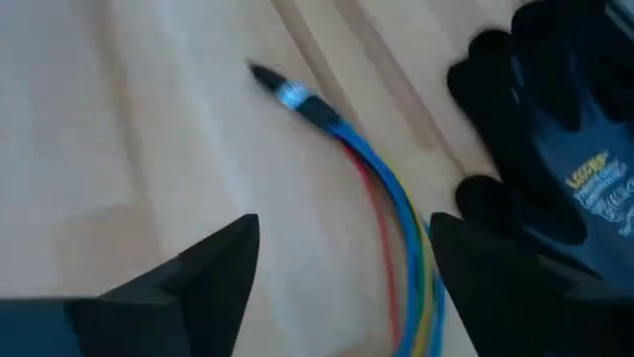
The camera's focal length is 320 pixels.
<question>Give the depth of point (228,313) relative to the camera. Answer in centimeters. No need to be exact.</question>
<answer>Point (228,313) appears at a camera distance of 8 cm.</answer>
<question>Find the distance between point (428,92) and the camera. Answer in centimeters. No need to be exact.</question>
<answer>The range from the camera to point (428,92) is 19 cm.</answer>
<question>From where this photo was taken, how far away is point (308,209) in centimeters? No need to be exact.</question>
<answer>The distance between the lens and point (308,209) is 16 cm.</answer>
